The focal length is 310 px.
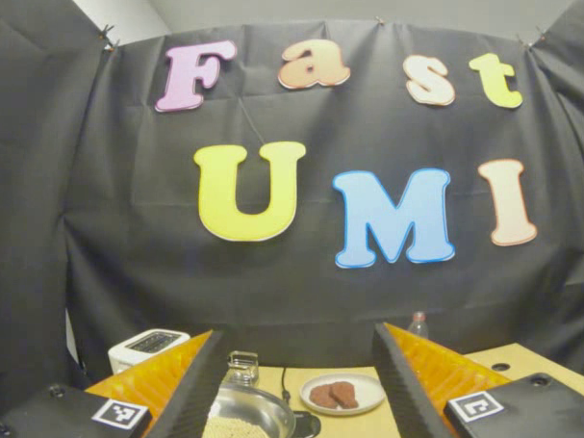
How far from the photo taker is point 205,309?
2.843ft

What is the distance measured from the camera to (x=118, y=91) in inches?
39.60

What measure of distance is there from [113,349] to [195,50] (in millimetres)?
1228

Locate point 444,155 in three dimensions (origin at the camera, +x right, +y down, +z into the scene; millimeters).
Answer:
(491, -222, 877)

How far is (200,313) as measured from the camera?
2.842 ft

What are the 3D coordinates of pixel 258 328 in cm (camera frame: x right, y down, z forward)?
(-9.8, 37.2, 86.0)

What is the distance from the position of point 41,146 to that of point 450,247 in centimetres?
138.1

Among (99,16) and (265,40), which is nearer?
(265,40)

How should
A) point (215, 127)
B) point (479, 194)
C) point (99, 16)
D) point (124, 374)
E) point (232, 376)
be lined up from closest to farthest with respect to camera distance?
point (124, 374) → point (232, 376) → point (479, 194) → point (215, 127) → point (99, 16)

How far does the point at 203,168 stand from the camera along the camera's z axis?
91.2 cm

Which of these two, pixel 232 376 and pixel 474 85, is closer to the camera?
pixel 232 376

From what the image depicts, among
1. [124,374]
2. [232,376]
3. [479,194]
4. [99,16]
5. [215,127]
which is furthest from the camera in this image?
[99,16]

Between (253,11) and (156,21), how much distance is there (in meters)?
0.960

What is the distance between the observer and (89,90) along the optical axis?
0.993 m

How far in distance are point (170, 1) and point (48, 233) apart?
2748mm

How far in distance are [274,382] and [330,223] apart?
537mm

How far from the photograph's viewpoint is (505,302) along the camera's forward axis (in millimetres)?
767

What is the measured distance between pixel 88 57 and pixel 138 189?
33.33 inches

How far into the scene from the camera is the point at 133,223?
0.892 m

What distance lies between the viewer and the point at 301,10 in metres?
2.079

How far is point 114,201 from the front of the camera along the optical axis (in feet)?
2.962

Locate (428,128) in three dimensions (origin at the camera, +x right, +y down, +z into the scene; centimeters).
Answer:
(44.9, -32.8, 89.3)

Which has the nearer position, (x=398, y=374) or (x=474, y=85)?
(x=398, y=374)
